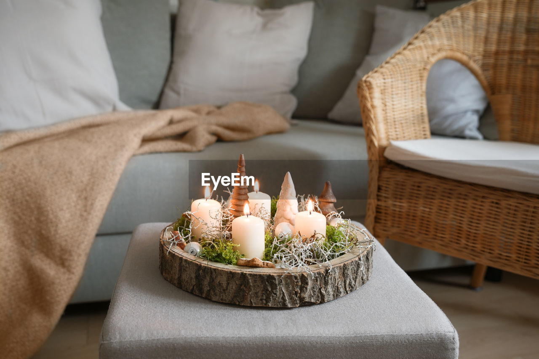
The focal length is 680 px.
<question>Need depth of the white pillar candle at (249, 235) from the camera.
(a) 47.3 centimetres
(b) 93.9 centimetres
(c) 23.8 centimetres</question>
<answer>b</answer>
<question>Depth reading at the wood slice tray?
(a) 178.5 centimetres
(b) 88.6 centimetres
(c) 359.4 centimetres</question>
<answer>b</answer>
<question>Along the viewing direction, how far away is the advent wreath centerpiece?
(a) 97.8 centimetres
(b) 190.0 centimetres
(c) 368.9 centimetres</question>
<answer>a</answer>
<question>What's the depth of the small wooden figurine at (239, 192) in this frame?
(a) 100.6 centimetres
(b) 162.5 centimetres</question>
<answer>a</answer>
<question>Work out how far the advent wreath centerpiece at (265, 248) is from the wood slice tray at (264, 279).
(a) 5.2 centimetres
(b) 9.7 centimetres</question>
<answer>b</answer>
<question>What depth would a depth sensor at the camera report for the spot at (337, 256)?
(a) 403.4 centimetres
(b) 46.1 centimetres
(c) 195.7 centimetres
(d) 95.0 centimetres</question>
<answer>d</answer>
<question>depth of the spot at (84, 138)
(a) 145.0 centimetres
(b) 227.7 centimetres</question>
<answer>a</answer>
